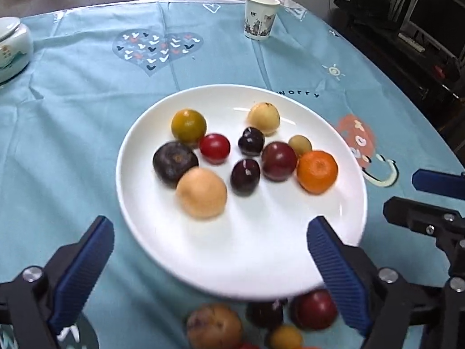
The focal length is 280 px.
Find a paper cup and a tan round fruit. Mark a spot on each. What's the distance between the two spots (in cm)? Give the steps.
Paper cup: at (260, 17), depth ≈ 49.2 cm
Tan round fruit: at (201, 193), depth ≈ 23.7 cm
Gap in the image plane ≈ 30.8 cm
Depth gap = 49.2 - 23.7 = 25.5 cm
Total distance = √(gap in the image plane² + depth gap²) = √(30.8² + 25.5²) = 40.0 cm
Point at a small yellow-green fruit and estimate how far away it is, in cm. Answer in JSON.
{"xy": [300, 144], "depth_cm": 29.8}
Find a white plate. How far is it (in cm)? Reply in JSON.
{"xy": [254, 262], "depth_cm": 22.6}
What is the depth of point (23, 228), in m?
0.218
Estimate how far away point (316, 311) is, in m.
0.174
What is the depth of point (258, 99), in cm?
34.9
